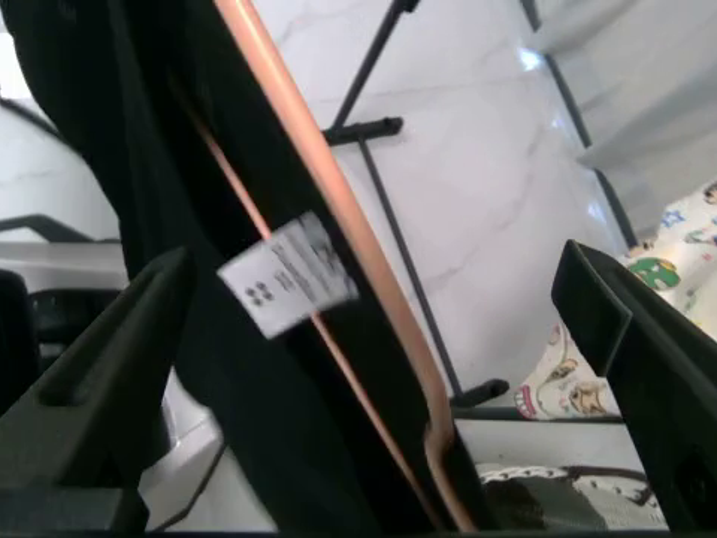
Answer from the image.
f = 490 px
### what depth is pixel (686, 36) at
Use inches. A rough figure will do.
Pixel (686, 36) sits about 48 in away.

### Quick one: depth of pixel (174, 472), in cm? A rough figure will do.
Roughly 72 cm from the viewpoint.

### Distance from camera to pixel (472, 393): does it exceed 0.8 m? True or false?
True.

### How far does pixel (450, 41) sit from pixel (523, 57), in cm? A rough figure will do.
That's roughly 25 cm.

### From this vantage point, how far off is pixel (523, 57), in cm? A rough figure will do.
153 cm.

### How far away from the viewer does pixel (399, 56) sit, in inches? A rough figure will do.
Somewhere near 55 in.

